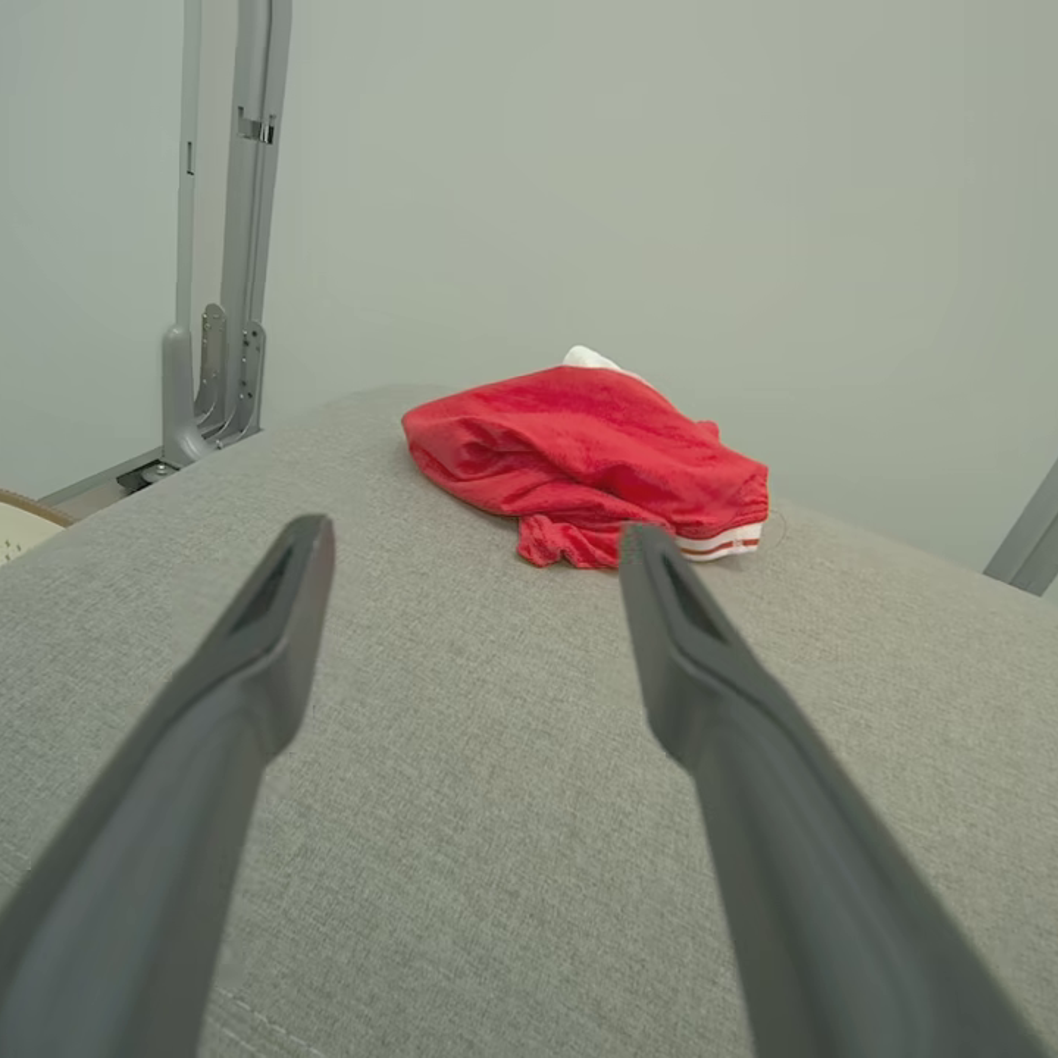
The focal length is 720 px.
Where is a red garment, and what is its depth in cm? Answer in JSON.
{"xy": [587, 459], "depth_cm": 38.3}
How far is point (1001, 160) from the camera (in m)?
0.623
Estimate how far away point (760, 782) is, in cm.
6.5
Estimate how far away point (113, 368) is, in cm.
81.9
